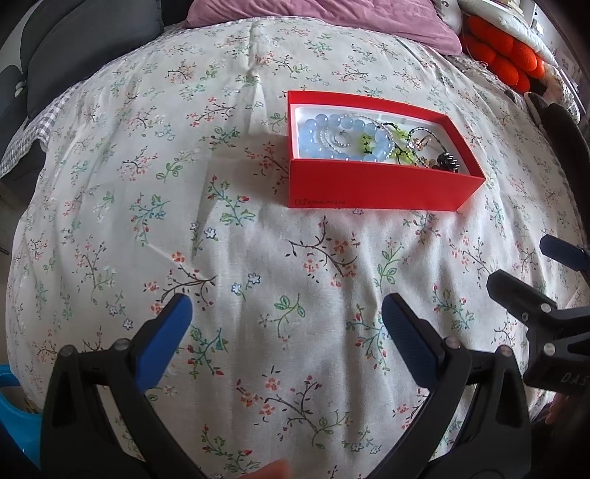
depth of point (301, 285)
Options: 25.9 cm | 16.0 cm
16.0 cm

Please tell me the depth of point (184, 128) as seen from the camera.
Options: 22.2 cm | 42.0 cm | 79.4 cm
22.2 cm

Where along the depth axis is point (339, 331), counting from the camera?
Options: 14.6 cm | 8.1 cm
14.6 cm

What is the depth value of point (384, 343)?
Options: 14.1 cm | 8.4 cm
14.1 cm

Depth estimate for point (436, 211), please.
Options: 18.8 cm | 76.5 cm | 9.3 cm | 38.0 cm
18.8 cm

What distance separates point (443, 395) from the camera?
Options: 3.9 cm | 6.3 cm | 10.2 cm
3.9 cm

Estimate the camera's range to point (276, 363).
Options: 35.4 cm | 21.8 cm | 13.4 cm
13.4 cm

